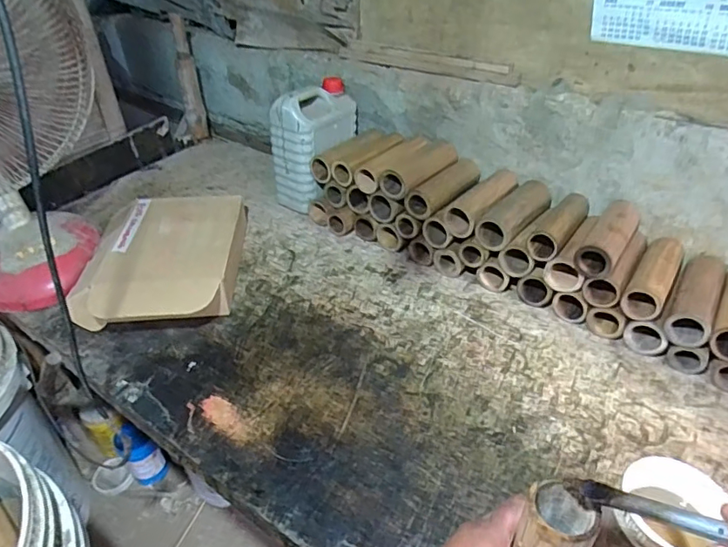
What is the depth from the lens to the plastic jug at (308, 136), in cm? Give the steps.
Edge pixels: (302, 88), (307, 213)
Actual size across the view ~ 25.7 cm
Apparent size = sqrt((307 - 302)**2 + (213 - 88)**2) = 125 px
Focal length ~ 520 px
Depth = focal length * actual size / apparent size = 520 * 25.7 / 125 = 106.9 cm
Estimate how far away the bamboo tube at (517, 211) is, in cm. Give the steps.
Edge pixels: (479, 244), (546, 184)
Actual size across the view ~ 15.0 cm
Apparent size = sqrt((546 - 479)**2 + (244 - 184)**2) = 90 px
Depth = focal length * actual size / apparent size = 520 * 15.0 / 90 = 86.7 cm
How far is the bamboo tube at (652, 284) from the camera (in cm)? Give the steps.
Edge pixels: (674, 238), (633, 320)
Actual size across the view ~ 14.0 cm
Apparent size = sqrt((674 - 633)**2 + (320 - 238)**2) = 92 px
Depth = focal length * actual size / apparent size = 520 * 14.0 / 92 = 79.1 cm
